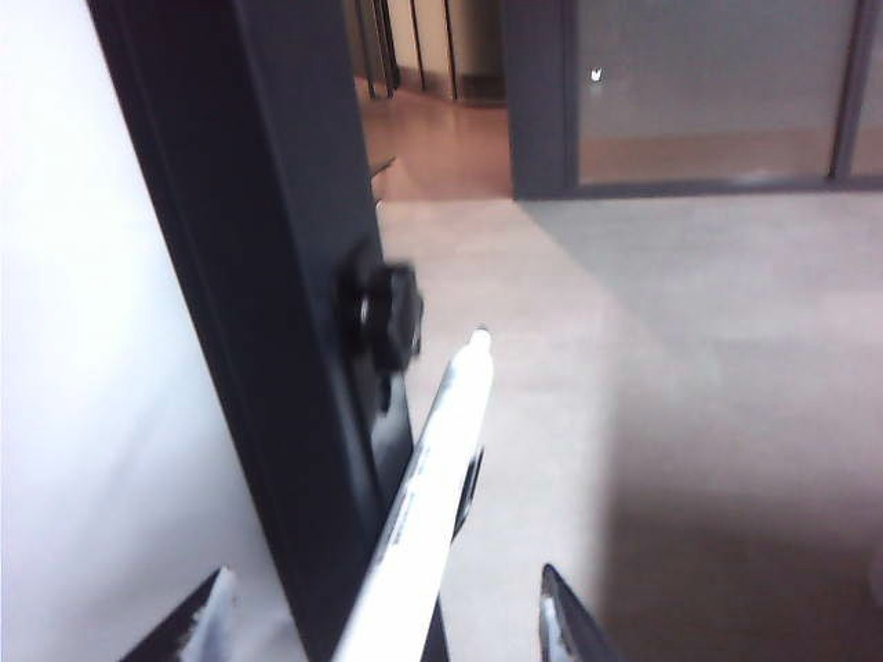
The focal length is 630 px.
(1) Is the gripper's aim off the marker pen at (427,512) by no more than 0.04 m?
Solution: yep
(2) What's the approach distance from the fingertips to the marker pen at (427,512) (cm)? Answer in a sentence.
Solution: The marker pen at (427,512) lies ahead of the gripper tips, along the gripper axis, by 3.8 cm.
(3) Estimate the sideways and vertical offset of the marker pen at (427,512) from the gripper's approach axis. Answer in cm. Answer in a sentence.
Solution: Aligning the claw with the marker pen at (427,512) in the gripper's frame takes 0.3 cm right and 2.9 cm down.
